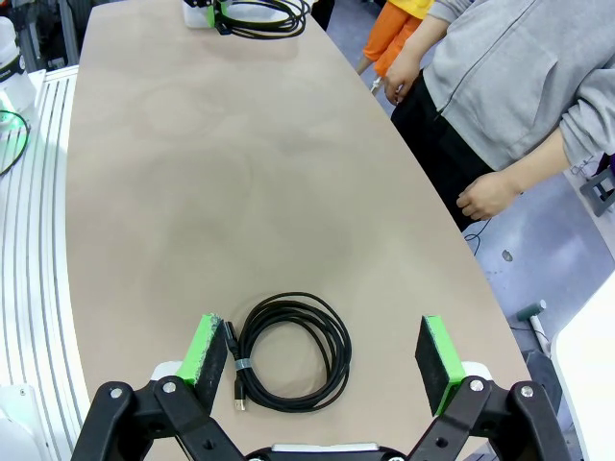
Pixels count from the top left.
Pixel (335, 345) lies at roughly 15.9 inches from the camera.
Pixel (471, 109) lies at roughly 25.0 inches from the camera.
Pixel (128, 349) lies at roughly 13.7 inches from the camera.
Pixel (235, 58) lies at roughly 25.3 inches from the camera.
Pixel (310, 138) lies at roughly 22.6 inches from the camera.
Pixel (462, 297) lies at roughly 19.6 inches from the camera.
